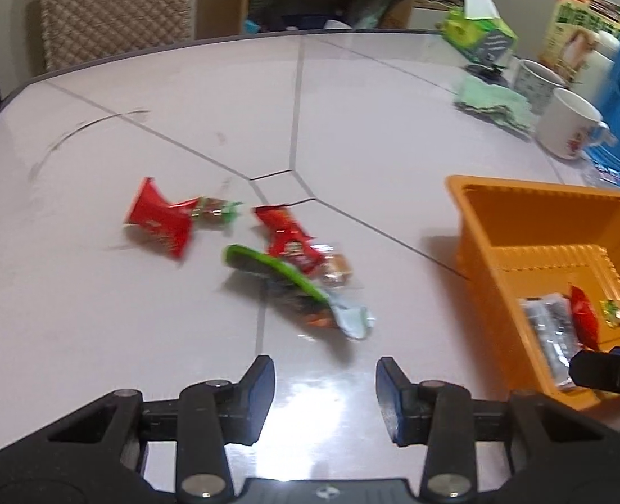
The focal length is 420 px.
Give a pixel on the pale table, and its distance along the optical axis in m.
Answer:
(57, 273), 0.295 m

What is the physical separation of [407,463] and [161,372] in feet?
0.57

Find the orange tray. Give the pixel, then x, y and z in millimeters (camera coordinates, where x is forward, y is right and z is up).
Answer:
[473,223], at (302, 124, 23)

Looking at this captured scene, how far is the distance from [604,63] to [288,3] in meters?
1.16

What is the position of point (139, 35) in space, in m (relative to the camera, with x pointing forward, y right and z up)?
(1.007, -0.487, 0.613)

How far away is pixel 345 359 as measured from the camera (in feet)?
0.95

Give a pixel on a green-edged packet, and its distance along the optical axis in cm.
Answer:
(276, 273), 28.9 cm

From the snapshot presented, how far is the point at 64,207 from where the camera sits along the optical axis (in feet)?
1.11

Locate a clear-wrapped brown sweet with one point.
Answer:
(335, 268)

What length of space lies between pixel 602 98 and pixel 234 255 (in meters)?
0.64

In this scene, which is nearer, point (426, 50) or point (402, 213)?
point (402, 213)

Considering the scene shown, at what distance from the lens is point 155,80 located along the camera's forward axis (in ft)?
1.64

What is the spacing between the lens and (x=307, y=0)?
1375mm

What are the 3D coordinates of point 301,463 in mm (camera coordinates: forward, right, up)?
(237, -7, -131)

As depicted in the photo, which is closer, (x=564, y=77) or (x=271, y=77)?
(x=271, y=77)

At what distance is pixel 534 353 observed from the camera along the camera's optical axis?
232 mm

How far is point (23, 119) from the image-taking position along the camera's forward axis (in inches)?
16.50

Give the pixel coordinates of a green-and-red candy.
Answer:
(215, 208)

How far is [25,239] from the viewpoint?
0.31 metres

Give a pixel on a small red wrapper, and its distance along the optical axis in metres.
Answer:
(289,237), 0.317 metres

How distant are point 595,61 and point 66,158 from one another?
2.646ft

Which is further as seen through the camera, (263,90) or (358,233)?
(263,90)

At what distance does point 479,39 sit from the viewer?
683mm
